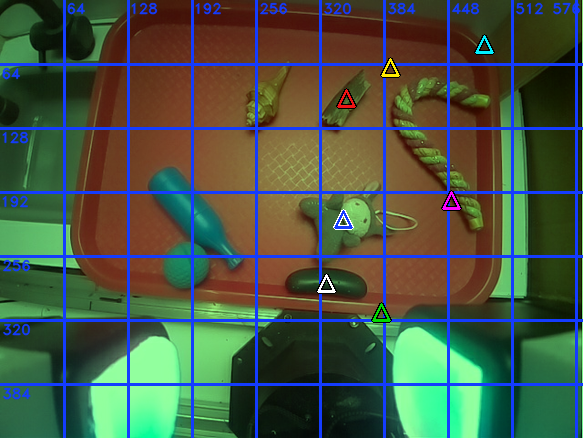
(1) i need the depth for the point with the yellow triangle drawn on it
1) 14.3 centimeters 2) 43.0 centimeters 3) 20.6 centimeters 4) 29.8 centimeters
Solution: 4
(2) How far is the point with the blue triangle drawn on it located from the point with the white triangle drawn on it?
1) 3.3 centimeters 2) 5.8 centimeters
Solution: 2
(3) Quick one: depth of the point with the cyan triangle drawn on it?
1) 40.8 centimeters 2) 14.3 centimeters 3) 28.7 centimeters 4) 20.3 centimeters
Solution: 3
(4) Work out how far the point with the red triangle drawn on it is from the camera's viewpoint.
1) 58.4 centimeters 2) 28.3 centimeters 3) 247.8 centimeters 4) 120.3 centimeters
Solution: 2
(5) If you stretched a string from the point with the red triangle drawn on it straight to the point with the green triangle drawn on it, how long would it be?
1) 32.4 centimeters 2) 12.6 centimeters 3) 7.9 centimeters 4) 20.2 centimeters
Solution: 4
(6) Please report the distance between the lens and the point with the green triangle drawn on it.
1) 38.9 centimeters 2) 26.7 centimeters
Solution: 2
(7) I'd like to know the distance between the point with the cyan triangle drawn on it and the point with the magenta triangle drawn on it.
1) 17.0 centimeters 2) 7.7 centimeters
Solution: 1
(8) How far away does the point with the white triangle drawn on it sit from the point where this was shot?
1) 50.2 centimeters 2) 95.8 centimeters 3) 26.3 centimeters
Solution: 3
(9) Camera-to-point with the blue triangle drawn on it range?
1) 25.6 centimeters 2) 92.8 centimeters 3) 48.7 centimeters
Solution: 1
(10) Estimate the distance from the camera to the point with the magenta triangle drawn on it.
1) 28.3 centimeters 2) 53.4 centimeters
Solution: 1
